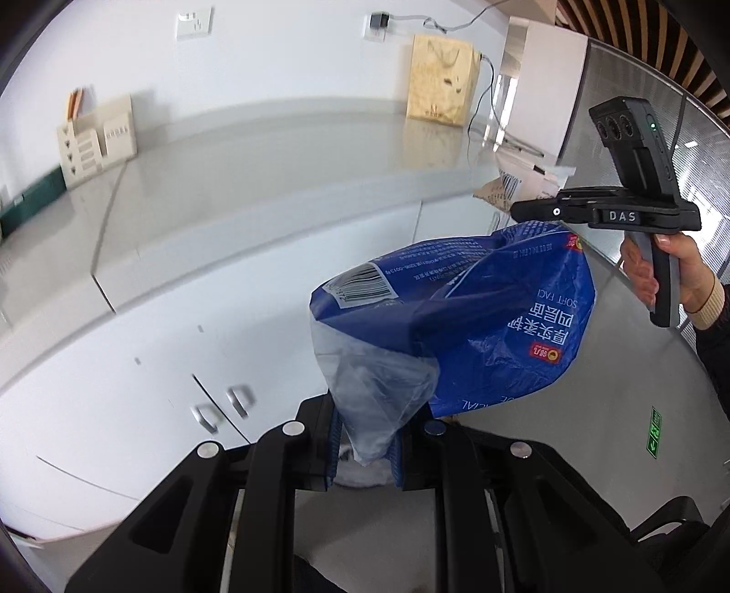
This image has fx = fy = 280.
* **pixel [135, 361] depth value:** 28.2 cm
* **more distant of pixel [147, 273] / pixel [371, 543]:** pixel [371, 543]
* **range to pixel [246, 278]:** 33.3 cm
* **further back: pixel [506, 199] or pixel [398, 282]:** pixel [506, 199]
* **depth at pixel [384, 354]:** 8.1 cm
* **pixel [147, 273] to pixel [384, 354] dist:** 28.0 cm
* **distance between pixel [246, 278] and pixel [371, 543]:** 85.9 cm
